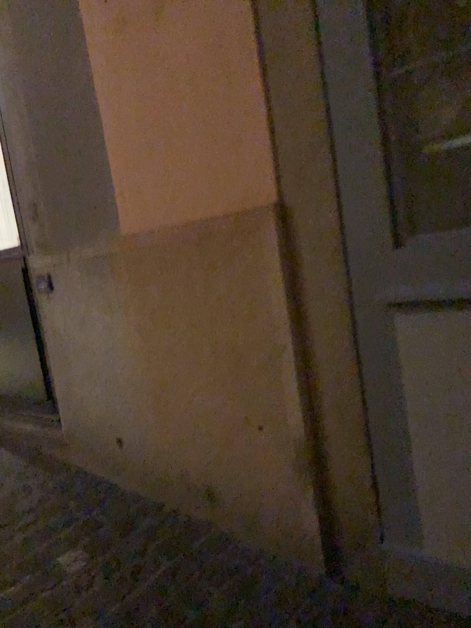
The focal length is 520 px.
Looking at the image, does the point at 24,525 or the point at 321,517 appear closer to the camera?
the point at 321,517

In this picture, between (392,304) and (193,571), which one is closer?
(392,304)

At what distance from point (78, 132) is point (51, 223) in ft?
1.42

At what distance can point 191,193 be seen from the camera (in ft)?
5.36

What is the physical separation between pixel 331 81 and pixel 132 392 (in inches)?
51.5

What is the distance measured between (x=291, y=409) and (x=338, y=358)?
0.22m

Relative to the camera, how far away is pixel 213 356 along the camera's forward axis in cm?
169

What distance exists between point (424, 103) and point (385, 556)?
47.0 inches

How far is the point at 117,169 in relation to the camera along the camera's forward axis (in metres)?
1.84

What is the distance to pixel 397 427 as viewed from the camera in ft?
4.46

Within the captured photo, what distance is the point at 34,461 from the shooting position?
237cm

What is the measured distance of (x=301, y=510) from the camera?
1.59 meters

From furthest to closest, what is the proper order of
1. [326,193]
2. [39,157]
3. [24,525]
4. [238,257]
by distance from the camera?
[39,157]
[24,525]
[238,257]
[326,193]

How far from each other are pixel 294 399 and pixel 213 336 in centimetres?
34

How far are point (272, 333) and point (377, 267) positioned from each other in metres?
0.37

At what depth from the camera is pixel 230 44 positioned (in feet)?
4.69

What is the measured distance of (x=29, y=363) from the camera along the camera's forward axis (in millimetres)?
2680

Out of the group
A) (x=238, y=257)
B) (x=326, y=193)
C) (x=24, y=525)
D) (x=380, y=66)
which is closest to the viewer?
(x=380, y=66)

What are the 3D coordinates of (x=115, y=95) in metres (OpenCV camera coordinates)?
(-0.41, -0.72, 1.78)

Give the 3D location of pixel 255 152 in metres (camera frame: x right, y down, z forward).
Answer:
(0.06, -0.43, 1.45)

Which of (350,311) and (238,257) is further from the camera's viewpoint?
(238,257)

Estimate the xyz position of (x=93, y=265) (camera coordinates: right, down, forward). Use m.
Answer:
(-0.55, -0.16, 2.02)

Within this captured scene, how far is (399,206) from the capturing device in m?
1.26
